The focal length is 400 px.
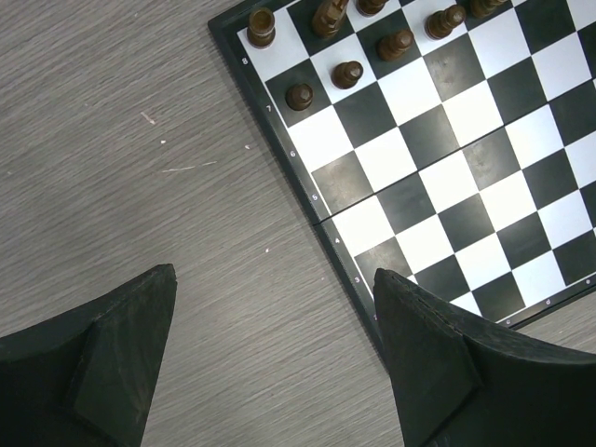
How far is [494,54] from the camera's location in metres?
0.257

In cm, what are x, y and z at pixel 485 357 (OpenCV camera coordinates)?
(3.3, 2.3, 7.1)

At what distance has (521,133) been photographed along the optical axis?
0.884ft

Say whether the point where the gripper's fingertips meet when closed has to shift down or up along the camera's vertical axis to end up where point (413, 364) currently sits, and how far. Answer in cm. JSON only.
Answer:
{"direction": "down", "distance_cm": 1.8}

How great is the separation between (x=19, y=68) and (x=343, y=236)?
0.235 meters

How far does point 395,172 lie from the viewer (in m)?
0.267

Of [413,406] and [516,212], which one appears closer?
[413,406]

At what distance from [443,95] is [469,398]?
0.736 ft

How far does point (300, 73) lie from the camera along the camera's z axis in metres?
0.249

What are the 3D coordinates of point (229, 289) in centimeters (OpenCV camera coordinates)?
(-5.0, 4.7, 28.9)

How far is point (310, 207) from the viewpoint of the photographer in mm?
268

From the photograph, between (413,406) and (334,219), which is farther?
(334,219)

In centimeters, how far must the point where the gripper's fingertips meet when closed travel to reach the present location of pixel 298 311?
15.6

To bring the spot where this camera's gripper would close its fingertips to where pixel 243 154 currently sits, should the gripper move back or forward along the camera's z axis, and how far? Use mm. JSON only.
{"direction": "forward", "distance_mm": 122}

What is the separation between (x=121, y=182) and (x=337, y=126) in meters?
0.149

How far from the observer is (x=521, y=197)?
27.8 centimetres

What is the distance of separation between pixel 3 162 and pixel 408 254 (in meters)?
0.279

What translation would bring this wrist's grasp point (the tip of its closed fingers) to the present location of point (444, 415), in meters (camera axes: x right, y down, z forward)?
(0.041, 0.023, -0.061)

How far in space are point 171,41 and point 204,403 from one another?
261 millimetres

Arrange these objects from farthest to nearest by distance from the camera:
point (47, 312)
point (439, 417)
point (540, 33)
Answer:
point (47, 312)
point (540, 33)
point (439, 417)

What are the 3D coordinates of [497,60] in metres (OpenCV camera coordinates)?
(0.126, -0.103, 0.259)

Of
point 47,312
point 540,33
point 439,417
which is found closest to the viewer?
point 439,417

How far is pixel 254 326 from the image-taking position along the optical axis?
0.297m

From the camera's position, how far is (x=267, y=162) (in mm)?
273

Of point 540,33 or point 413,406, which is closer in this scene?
point 413,406

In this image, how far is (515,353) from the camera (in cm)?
7.0

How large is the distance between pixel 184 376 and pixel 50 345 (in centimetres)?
24.9
